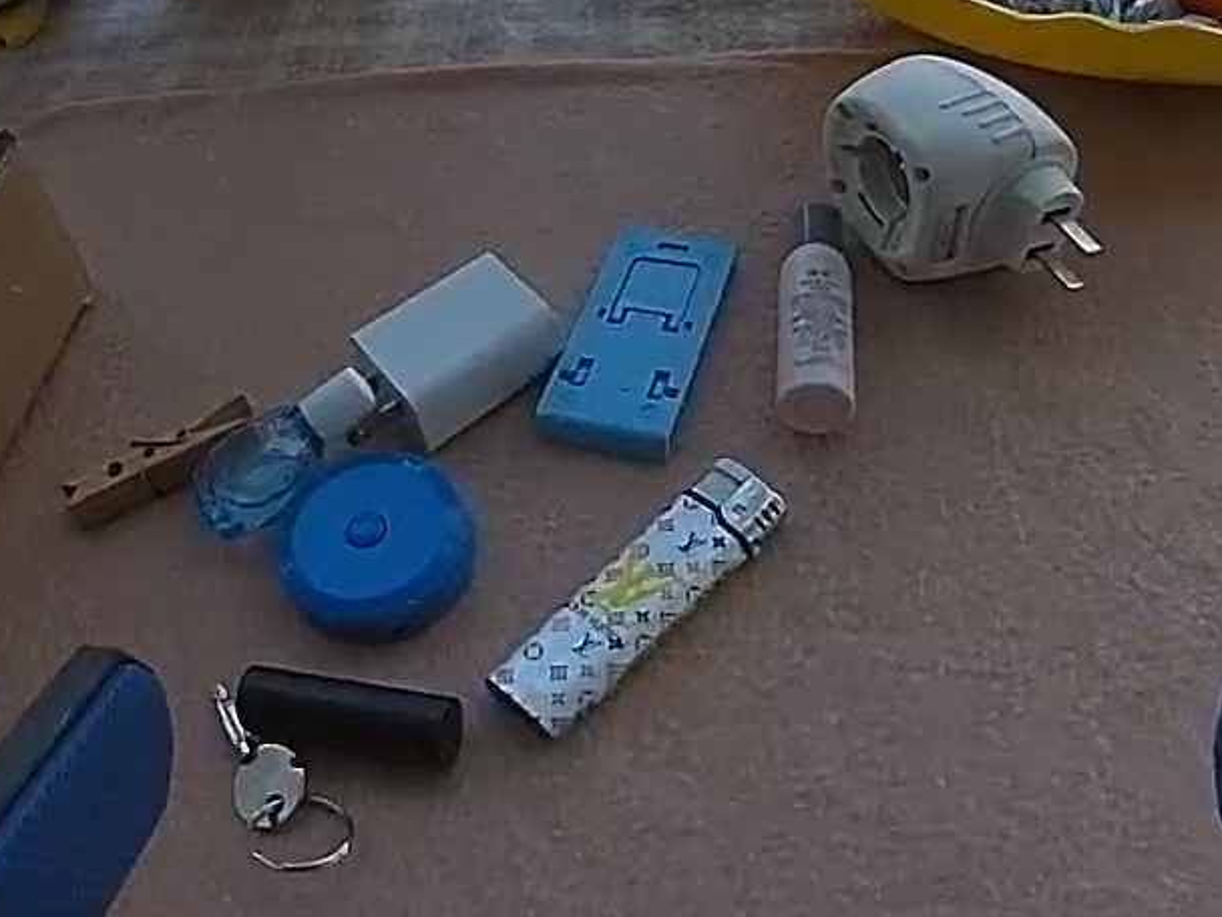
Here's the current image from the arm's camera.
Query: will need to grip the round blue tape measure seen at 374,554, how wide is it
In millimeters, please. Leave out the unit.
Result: 49
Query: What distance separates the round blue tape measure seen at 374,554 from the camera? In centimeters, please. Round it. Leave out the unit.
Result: 29
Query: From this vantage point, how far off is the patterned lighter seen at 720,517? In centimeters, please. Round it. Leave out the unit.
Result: 29
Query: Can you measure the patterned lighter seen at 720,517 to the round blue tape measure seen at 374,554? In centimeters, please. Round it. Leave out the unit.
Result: 8
